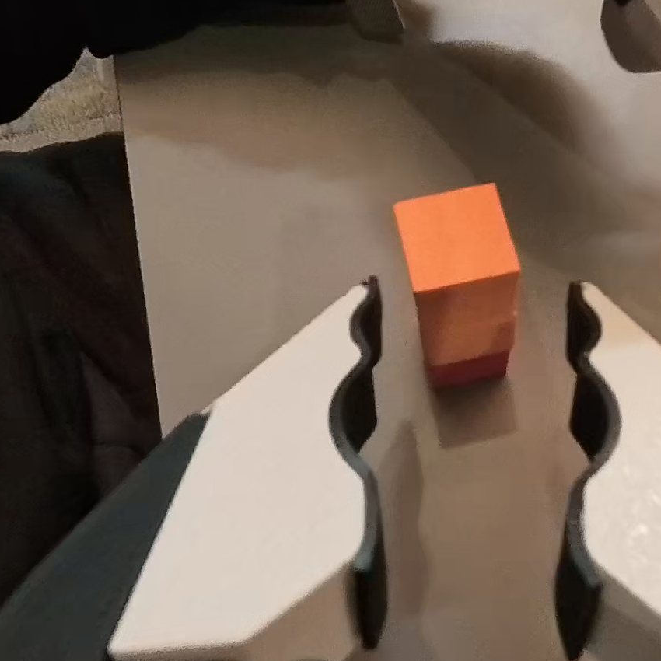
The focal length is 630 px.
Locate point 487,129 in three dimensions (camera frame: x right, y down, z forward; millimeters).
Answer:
(66, -82, 247)

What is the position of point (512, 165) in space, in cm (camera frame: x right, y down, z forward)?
(7.4, -6.5, 23.8)

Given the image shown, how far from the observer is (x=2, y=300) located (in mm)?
278

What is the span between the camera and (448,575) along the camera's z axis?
0.185 m

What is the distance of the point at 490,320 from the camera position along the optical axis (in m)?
0.161

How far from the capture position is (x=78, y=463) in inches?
10.25

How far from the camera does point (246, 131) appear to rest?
269 mm

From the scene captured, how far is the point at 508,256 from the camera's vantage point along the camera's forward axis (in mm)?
140

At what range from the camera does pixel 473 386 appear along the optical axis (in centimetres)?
20.6

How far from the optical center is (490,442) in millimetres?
198

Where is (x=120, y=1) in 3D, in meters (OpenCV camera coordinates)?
(-0.076, -0.129, 0.275)

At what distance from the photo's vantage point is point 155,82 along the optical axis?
0.288 m
